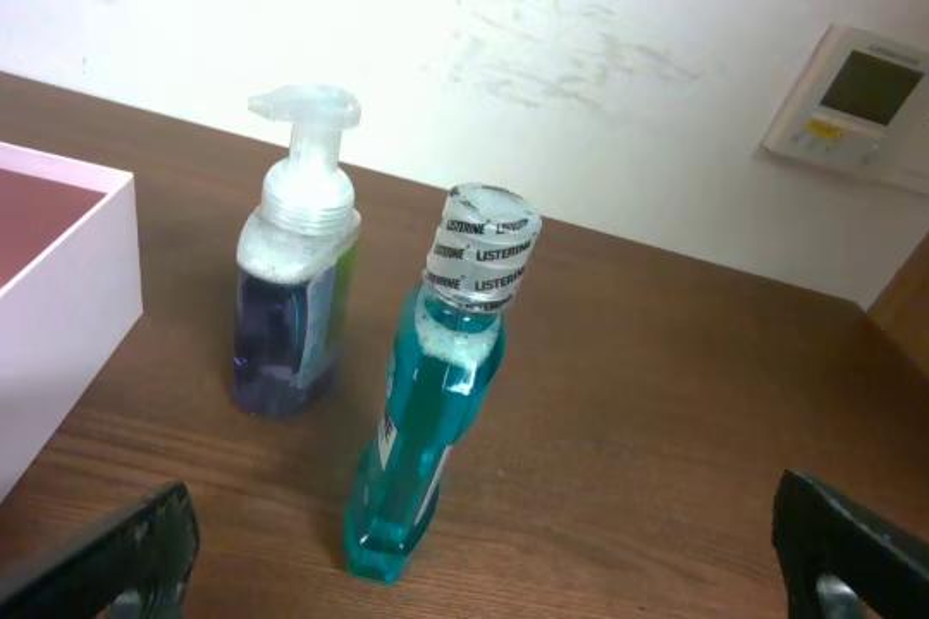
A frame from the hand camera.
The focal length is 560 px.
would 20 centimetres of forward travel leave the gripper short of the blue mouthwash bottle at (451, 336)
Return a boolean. False
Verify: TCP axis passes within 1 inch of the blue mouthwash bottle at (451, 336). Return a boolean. True
